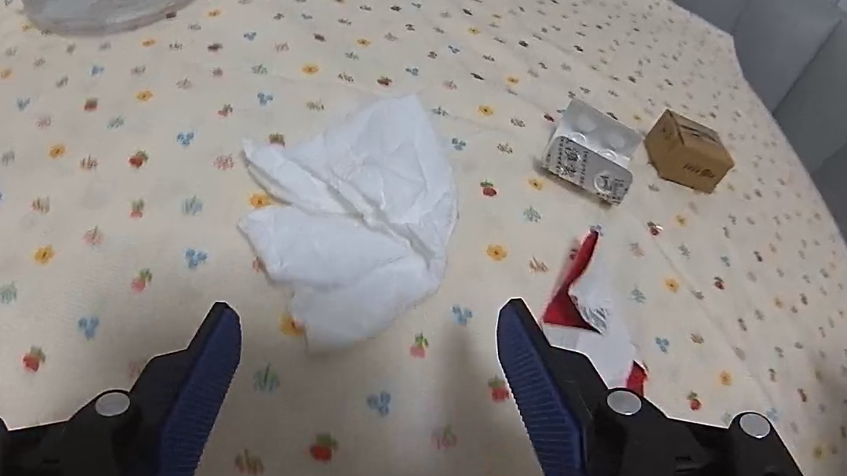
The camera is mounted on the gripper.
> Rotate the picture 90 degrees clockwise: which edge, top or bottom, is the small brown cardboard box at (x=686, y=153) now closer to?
bottom
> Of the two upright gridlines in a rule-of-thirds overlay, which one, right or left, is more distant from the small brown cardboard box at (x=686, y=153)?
left
